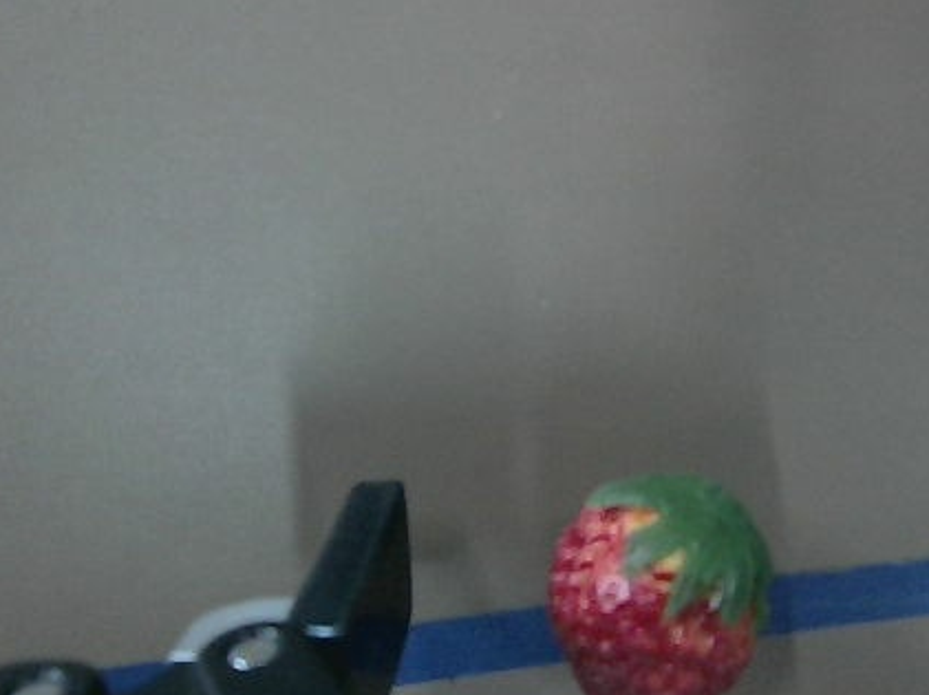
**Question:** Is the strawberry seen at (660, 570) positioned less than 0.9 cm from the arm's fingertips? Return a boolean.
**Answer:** false

